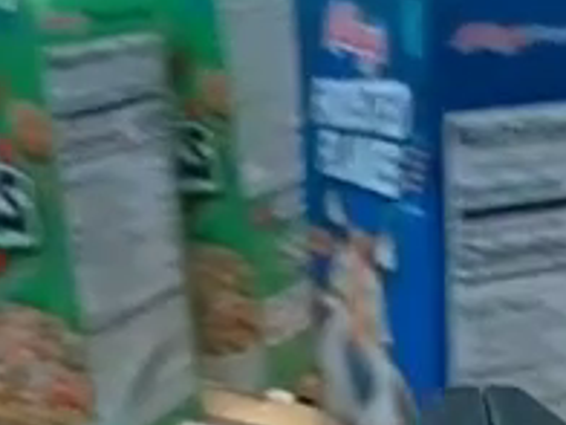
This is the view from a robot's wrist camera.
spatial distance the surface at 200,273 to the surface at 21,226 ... 2.2 inches.
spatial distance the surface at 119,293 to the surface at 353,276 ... 3.1 inches.
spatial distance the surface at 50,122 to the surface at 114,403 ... 2.8 inches.
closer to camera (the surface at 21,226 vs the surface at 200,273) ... The surface at 21,226.
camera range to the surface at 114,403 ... 9.4 inches.
